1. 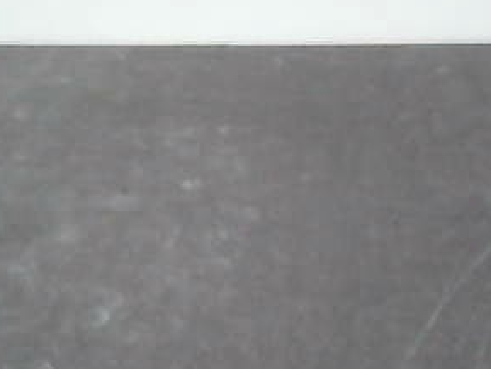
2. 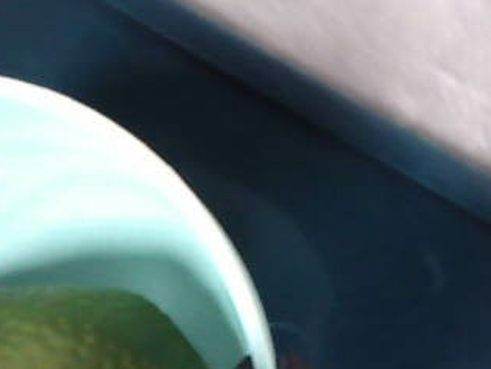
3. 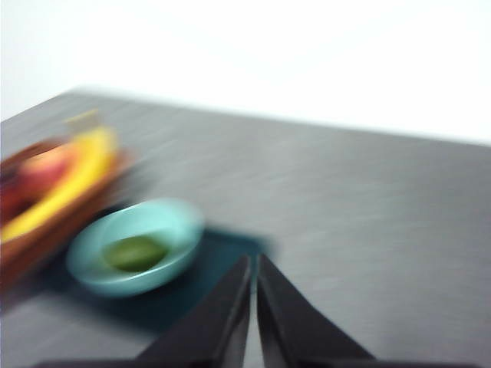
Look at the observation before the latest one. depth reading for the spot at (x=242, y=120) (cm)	18
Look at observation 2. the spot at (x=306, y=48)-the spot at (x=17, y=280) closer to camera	spot at (x=17, y=280)
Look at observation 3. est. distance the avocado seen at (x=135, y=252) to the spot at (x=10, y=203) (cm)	24
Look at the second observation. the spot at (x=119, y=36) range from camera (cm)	19
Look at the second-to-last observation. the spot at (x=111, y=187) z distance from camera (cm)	15
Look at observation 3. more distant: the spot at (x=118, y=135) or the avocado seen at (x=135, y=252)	spot at (x=118, y=135)
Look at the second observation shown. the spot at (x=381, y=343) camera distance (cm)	17
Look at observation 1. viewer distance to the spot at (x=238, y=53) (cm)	69
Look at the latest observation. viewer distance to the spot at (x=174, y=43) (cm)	77
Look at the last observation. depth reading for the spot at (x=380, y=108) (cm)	68
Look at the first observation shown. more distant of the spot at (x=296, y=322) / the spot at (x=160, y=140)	spot at (x=160, y=140)
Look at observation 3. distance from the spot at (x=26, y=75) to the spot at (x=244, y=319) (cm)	117
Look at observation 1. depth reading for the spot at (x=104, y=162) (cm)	49
